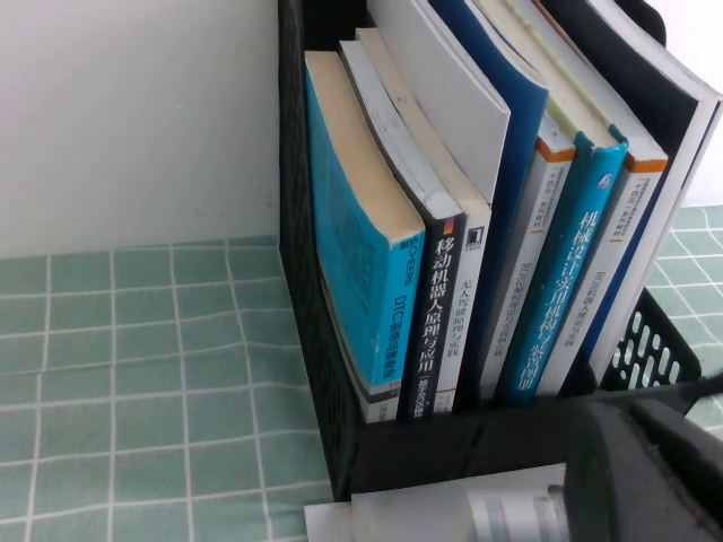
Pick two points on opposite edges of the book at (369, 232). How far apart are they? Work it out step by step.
Actual size: about 18.5 cm
Opposite edges: (361, 109), (383, 420)
Apparent size = sqrt((383 - 361)^2 + (420 - 109)^2) = 312 px
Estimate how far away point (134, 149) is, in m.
0.560
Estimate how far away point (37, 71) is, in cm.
49.2
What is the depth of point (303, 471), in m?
0.494
